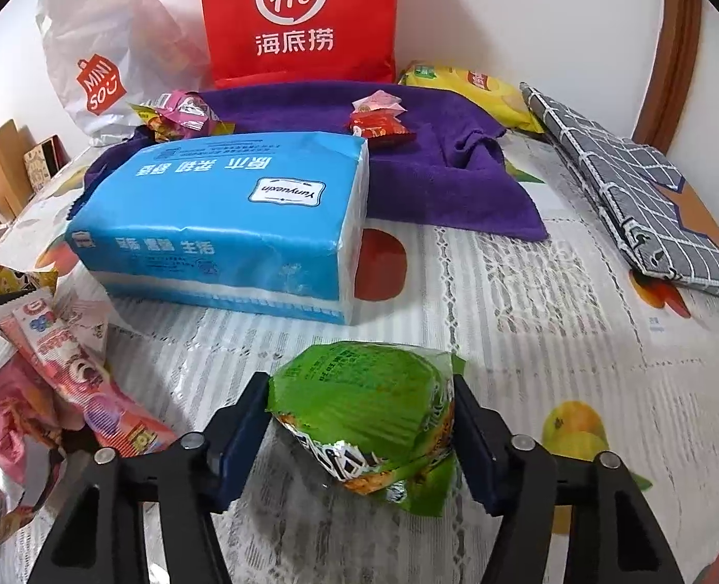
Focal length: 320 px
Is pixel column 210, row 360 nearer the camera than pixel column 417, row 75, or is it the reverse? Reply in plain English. It looks like pixel column 210, row 360 is nearer.
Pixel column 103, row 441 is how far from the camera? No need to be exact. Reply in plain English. Its depth is about 81 mm.
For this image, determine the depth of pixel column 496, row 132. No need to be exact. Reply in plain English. I'd estimate 266 mm.
